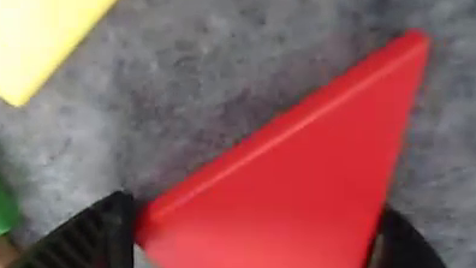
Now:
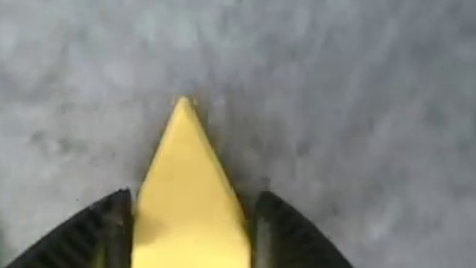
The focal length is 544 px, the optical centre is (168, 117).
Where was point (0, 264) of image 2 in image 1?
[13, 187]
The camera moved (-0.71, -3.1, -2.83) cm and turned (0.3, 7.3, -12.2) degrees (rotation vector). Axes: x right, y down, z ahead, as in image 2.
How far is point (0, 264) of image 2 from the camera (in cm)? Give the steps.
Match in image 1: (13, 187)
Lens distortion: small
With the camera's turn undone = (13, 187) rotated by (-0.3, -7.3, 12.2) degrees = (-77, 150)
Parallax in y = 150 − 264 = -114 px
Pixels from centre = 150 − 117 = 33 px
Depth = (focal length × move down − pixels from centre × move ahead) ÷ parallax = (544 × (-3.1) − 33 × (-2.83)) ÷ (-114) = (-1686.4 − (-93.39)) ÷ (-114) = -1593.01 ÷ (-114) = 14.0 cm
